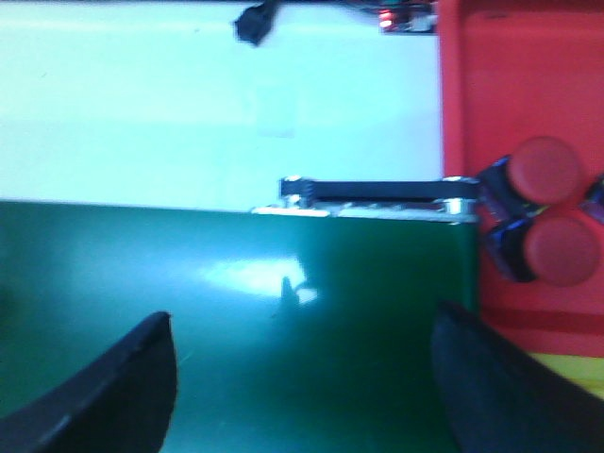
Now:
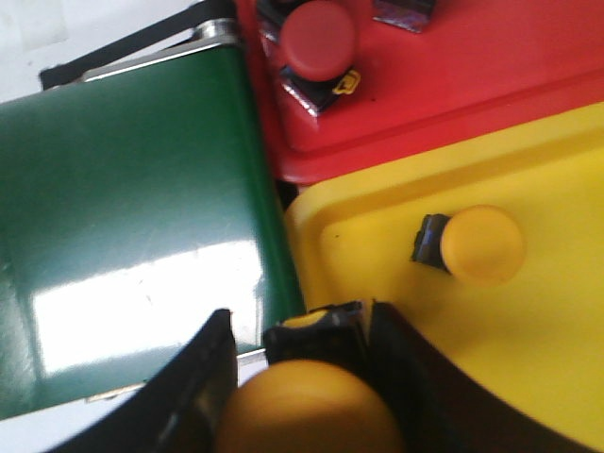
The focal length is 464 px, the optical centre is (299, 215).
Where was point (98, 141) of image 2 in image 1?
[334, 271]
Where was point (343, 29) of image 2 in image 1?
[584, 249]
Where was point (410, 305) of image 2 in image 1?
out of view
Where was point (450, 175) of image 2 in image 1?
out of view
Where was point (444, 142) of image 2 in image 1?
out of view
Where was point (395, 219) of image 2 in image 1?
hidden
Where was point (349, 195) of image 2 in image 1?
hidden
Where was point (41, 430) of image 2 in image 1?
out of view
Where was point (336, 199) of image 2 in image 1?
hidden
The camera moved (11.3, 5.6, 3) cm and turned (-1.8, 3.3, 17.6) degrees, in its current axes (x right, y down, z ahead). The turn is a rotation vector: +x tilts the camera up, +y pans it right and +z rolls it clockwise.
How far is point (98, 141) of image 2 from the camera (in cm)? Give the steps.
Same point in image 1: (334, 271)
Lens distortion: small
With the camera's turn undone = (334, 271) rotated by (1.8, -3.3, -17.6) degrees = (321, 247)
Parallax in x = 321 − 98 = 223 px
Pixels from centre = 321 − 299 = 22 px
Depth = (focal length × move right − pixels from centre × move ahead) / parallax = (464 × 11.3 − 22 × 3) / 223 = (5243.2 − 66) / 223 = 5177.2 / 223 = 23.2 cm
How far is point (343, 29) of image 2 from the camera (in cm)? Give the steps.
Same point in image 1: (584, 249)
Lens distortion: small
With the camera's turn undone = (584, 249) rotated by (1.8, -3.3, -17.6) degrees = (544, 153)
Parallax in x = 544 − 343 = 201 px
Pixels from centre = 544 − 299 = 245 px
Depth = (focal length × move right − pixels from centre × move ahead) / parallax = (464 × 11.3 − 245 × 3) / 201 = (5243.2 − 735) / 201 = 4508.2 / 201 = 22.4 cm
